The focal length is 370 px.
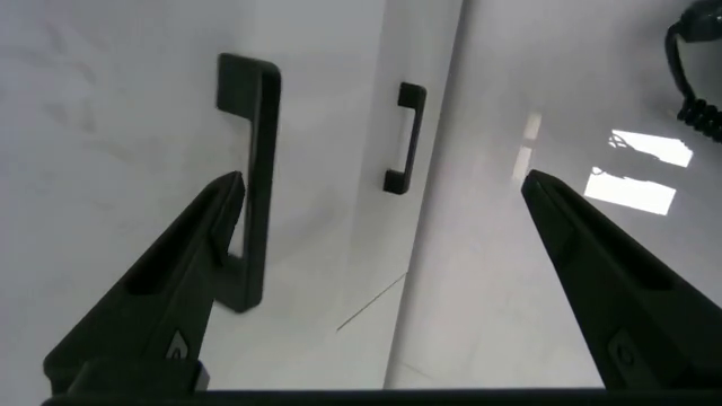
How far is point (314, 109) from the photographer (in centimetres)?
23.0

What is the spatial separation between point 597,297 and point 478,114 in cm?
45.4

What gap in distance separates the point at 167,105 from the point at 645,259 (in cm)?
17.1

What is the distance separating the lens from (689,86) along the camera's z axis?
14.01 inches

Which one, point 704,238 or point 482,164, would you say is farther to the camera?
point 482,164

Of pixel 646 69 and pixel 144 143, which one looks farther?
pixel 646 69

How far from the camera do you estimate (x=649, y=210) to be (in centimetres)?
41.9

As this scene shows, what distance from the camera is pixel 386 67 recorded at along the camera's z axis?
0.946 ft

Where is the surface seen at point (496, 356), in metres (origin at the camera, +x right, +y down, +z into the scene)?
(0.203, 0.220, 0.552)

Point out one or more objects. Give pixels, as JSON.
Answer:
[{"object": "handle", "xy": [252, 193]}]

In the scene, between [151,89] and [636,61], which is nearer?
[151,89]

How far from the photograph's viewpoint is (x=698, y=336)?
68 mm

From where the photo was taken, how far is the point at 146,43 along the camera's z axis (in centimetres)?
14.2

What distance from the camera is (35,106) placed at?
0.397 feet

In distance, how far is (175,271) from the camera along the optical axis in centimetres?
8.2

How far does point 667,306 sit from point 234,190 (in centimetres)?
11.2

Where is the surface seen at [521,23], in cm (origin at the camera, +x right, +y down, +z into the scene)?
(19.9, -23.0, 45.8)

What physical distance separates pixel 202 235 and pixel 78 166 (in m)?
0.078
